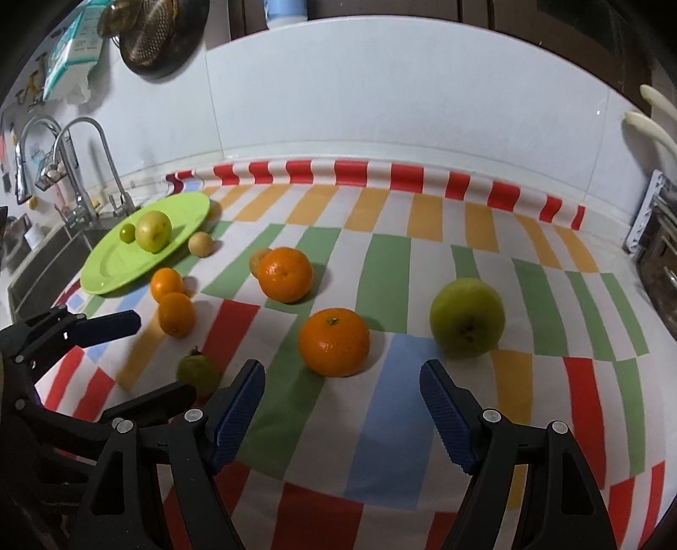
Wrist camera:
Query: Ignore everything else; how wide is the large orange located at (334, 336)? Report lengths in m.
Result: About 0.041 metres across.
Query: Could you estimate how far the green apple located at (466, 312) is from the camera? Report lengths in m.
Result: Roughly 0.134 metres.
